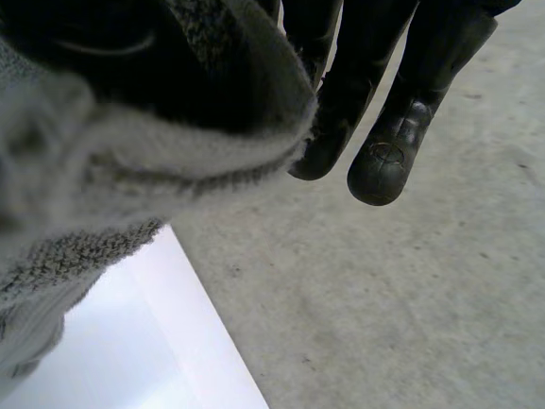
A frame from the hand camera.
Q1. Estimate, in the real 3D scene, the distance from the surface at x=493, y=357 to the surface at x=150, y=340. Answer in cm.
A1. About 50.8 cm.

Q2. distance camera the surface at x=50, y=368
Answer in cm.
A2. 37.3 cm or so.

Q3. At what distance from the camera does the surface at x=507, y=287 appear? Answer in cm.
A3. Looks like 56.7 cm.

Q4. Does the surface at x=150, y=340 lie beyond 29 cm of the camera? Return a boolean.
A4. true

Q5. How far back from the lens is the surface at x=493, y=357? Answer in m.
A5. The depth is 0.568 m.

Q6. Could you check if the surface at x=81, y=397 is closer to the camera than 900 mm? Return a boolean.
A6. true

